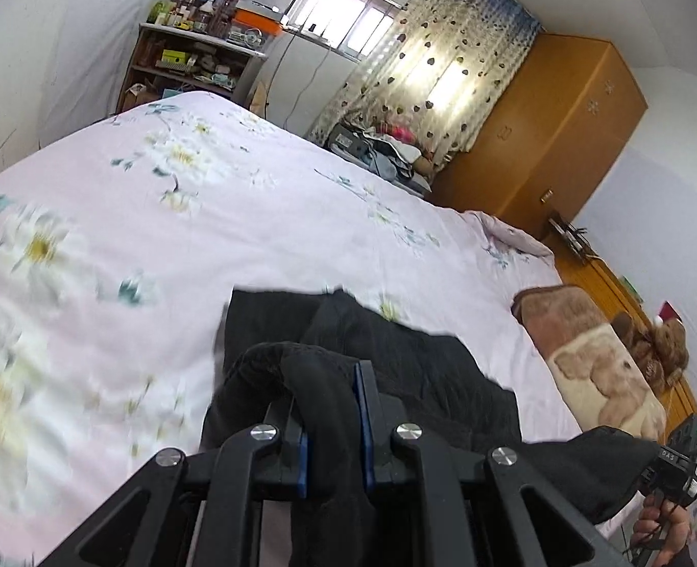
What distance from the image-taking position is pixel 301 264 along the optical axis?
0.55 metres

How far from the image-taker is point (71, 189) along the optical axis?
304 mm

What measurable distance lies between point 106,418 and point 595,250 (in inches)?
79.18

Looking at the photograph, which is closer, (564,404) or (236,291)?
(236,291)

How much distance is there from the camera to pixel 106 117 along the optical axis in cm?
116.3

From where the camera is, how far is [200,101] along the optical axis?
0.82 metres

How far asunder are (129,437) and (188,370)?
103mm

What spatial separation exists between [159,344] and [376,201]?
0.87 meters

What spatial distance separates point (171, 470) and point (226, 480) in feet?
0.05

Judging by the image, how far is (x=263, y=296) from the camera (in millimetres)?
369

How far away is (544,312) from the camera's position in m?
0.95

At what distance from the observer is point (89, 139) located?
384 mm

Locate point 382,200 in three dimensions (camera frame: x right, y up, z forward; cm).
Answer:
(12.3, 29.6, 108.9)

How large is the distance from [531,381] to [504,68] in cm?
197.8

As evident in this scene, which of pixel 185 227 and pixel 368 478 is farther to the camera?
pixel 185 227

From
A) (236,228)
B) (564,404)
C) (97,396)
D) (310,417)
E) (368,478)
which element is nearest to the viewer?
(368,478)

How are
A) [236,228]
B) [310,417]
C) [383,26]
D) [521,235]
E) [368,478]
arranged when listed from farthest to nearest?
[383,26] > [521,235] > [236,228] > [310,417] > [368,478]

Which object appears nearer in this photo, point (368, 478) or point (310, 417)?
point (368, 478)

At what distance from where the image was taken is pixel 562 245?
58.46 inches

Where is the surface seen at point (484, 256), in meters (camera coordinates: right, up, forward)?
(0.570, 0.114, 1.229)

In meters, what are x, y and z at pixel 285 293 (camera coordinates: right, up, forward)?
(-0.077, -0.012, 0.379)

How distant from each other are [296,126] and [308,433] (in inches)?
83.23

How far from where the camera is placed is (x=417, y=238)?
3.230ft
